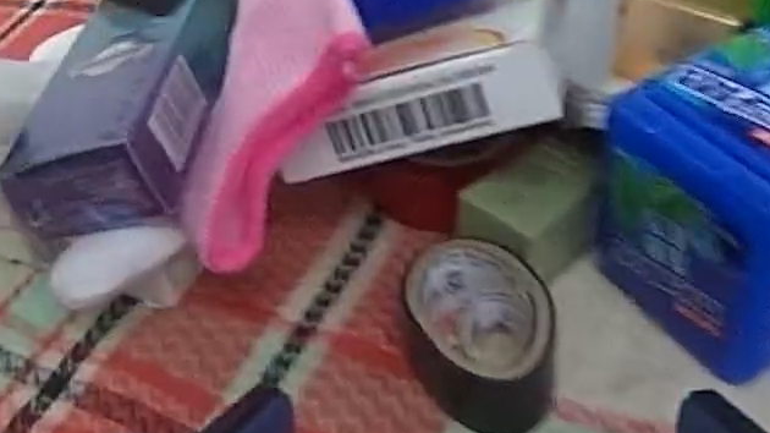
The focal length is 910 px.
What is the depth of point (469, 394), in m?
0.179
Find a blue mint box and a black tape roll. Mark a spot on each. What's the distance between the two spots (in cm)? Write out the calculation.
Blue mint box: at (762, 198), depth: about 16.7 cm
Black tape roll: at (480, 339), depth: about 18.3 cm
Difference across the image: about 6.1 cm
Depth difference = 18.3 - 16.7 = 1.6 cm
Total distance = sqrt(difference across the image^2 + depth difference^2) = sqrt(6.1^2 + 1.6^2) = 6.3 cm
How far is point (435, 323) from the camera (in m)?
0.186
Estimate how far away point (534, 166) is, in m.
0.221
